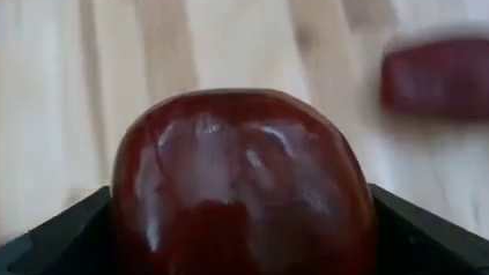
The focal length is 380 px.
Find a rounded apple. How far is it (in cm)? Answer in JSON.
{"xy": [239, 217], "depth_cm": 7.5}
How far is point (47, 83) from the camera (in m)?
0.361
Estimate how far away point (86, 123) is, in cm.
34.2
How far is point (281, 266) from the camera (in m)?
0.074
